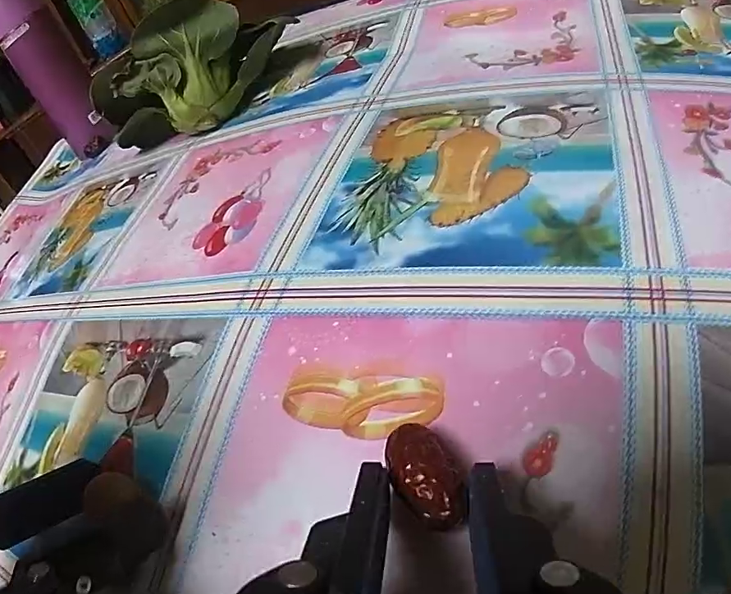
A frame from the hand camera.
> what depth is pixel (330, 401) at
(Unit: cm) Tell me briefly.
15.4 cm from the camera.
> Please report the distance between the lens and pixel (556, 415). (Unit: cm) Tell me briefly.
Roughly 12.4 cm.
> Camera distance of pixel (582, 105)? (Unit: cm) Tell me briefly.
I'd estimate 21.4 cm.
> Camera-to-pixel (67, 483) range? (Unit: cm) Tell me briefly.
Somewhere near 15.1 cm.
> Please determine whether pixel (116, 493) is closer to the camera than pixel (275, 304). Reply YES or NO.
YES
